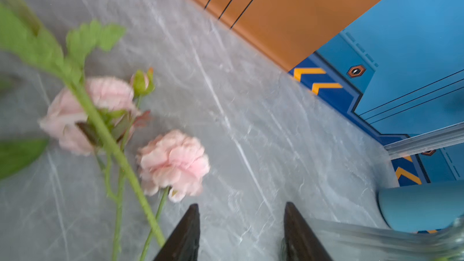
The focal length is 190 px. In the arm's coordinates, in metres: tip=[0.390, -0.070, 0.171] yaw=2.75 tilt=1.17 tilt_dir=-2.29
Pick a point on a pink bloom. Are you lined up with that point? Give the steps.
Pink bloom: at (173, 161)
Going straight down, the gripper lands at: (144, 231)
Gap right in the image ≈ 0.002 m
Gap up in the image ≈ 0.056 m
Image right, in the arm's axes = (cos(yaw), sin(yaw)) = (cos(2.75), sin(2.75)) = (-0.924, 0.382)
Image up, in the arm's axes = (-sin(yaw), cos(yaw)) = (-0.382, -0.924)
Move = gap right × image right + gap up × image up = 0.002 × (-0.924, 0.382) + 0.056 × (-0.382, -0.924) = (-0.023, -0.051) m
Goal = tip + move = (0.390, -0.070) + (-0.023, -0.051) = (0.367, -0.121) m
Distance to move = √((-0.023)² + (-0.051)²) = 0.056 m
Lined up (within 0.02 m)? 0.056 ≥ 0.02, so no
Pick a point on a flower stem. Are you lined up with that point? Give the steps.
Flower stem: at (165, 191)
Going straight down, the gripper lands at: (144, 231)
Gap right in the image ≈ 0.008 m
Gap up in the image ≈ 0.034 m
Image right, in the arm's axes = (cos(yaw), sin(yaw)) = (cos(2.75), sin(2.75)) = (-0.924, 0.382)
Image up, in the arm's axes = (-sin(yaw), cos(yaw)) = (-0.382, -0.924)
Move = gap right × image right + gap up × image up = 0.008 × (-0.924, 0.382) + 0.034 × (-0.382, -0.924) = (-0.020, -0.028) m
Goal = tip + move = (0.390, -0.070) + (-0.020, -0.028) = (0.370, -0.098) m
Distance to move = √((-0.020)² + (-0.028)²) = 0.034 m
Lined up (within 0.02 m)? 0.034 ≥ 0.02, so no
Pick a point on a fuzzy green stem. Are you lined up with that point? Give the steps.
Fuzzy green stem: at (77, 88)
Going straight down, the gripper lands at: (144, 231)
Gap right in the image ≈ -0.094 m
Gap up in the image ≈ 0.095 m
Image right, in the arm's axes = (cos(yaw), sin(yaw)) = (cos(2.75), sin(2.75)) = (-0.924, 0.382)
Image up, in the arm's axes = (-sin(yaw), cos(yaw)) = (-0.382, -0.924)
Move = gap right × image right + gap up × image up = -0.094 × (-0.924, 0.382) + 0.095 × (-0.382, -0.924) = (0.051, -0.124) m
Goal = tip + move = (0.390, -0.070) + (0.051, -0.124) = (0.441, -0.194) m
Distance to move = √(0.051² + (-0.124)²) = 0.134 m
Lined up (within 0.02 m)? 0.134 ≥ 0.02, so no
